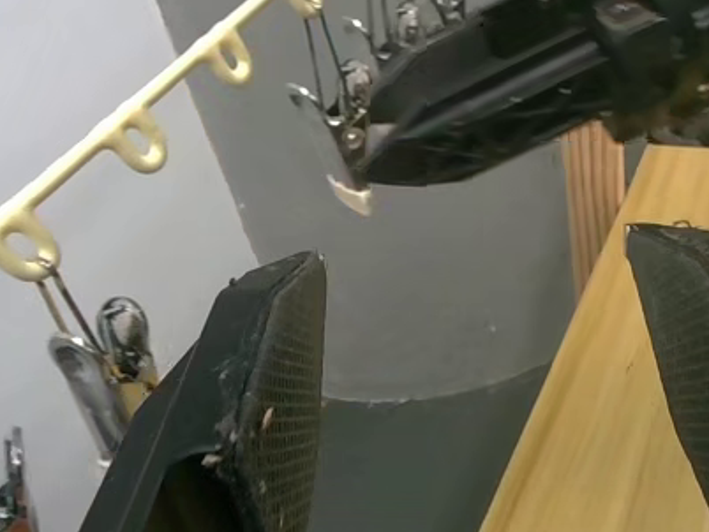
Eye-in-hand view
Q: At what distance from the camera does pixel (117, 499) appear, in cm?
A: 6.6
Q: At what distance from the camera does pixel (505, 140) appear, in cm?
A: 17.4
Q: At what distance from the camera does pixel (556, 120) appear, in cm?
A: 17.2
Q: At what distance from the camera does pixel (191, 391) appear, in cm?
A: 7.3
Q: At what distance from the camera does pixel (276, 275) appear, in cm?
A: 9.2
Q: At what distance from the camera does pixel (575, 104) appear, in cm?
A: 17.1
